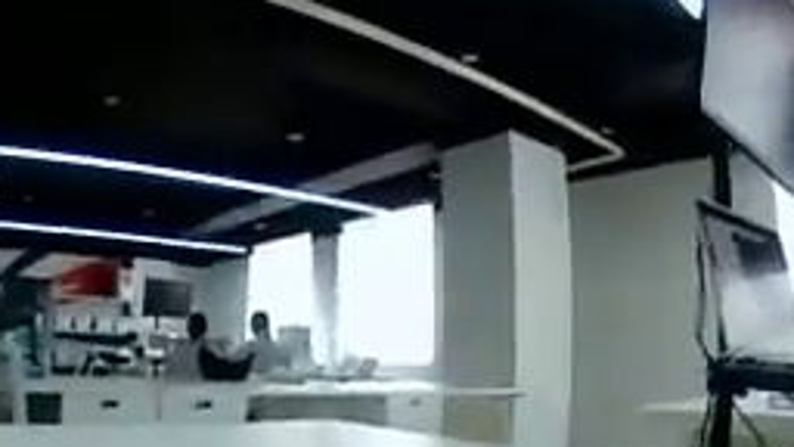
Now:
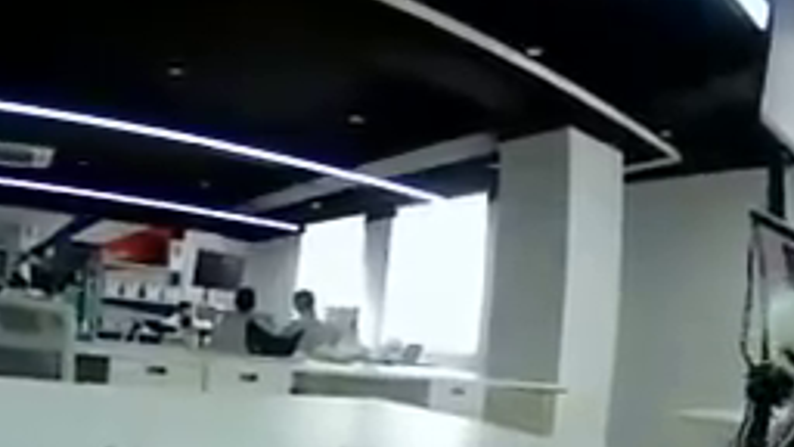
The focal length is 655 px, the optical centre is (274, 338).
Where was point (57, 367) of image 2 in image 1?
[8, 408]
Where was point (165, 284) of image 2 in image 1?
[117, 314]
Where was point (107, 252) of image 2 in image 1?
[56, 286]
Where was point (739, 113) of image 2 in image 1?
[680, 104]
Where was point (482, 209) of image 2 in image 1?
[428, 219]
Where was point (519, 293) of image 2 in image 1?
[470, 300]
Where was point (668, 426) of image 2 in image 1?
[630, 424]
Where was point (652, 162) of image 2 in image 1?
[595, 160]
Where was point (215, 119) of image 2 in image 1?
[157, 146]
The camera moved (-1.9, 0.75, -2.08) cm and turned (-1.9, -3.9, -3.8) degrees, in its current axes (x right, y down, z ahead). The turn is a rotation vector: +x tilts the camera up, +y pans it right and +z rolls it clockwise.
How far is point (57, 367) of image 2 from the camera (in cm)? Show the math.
Same point in image 1: (8, 408)
Lens distortion: too large to triangulate
Depth ≈ 214.6 cm
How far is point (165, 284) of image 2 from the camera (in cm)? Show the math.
Same point in image 1: (117, 314)
Lens distortion: small
Corrected for the turn = (117, 314) rotated by (1.9, 3.9, 3.8) degrees = (166, 284)
Parallax in x = 166 - 165 = 1 px, too small to triangulate
Depth ≈ 606.3 cm
